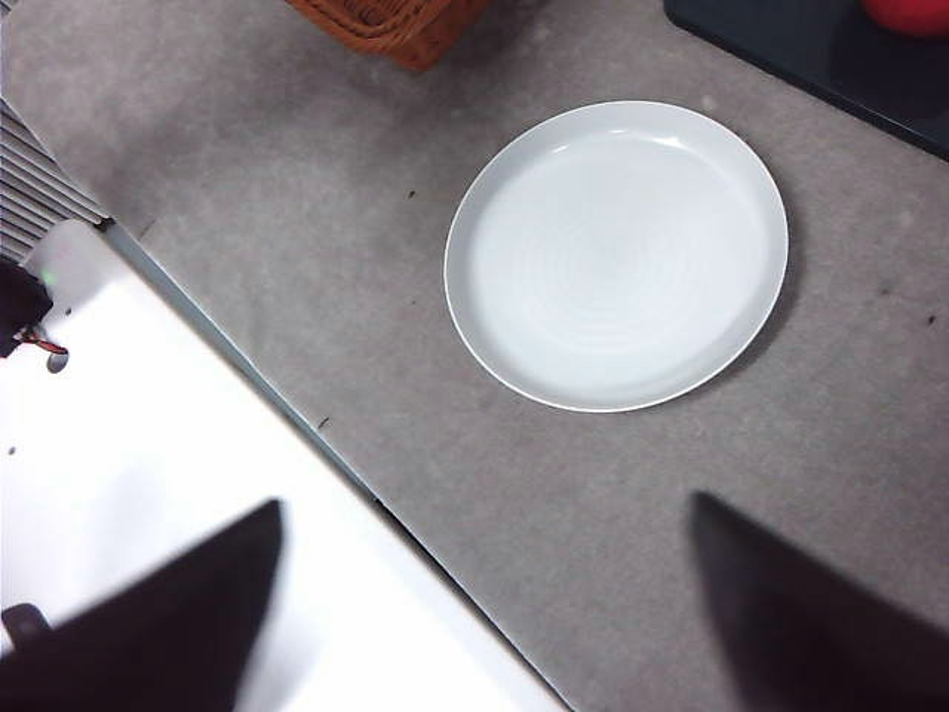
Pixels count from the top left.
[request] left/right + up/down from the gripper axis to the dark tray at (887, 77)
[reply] 8.5 inches to the right; 3.2 inches up
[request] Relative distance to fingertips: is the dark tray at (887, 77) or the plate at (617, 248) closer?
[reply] the plate
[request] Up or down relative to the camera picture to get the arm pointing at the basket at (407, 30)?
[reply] up
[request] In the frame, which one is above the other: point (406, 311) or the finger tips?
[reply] point (406, 311)
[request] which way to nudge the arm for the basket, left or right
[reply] left
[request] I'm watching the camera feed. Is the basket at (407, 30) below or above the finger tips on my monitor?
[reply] above
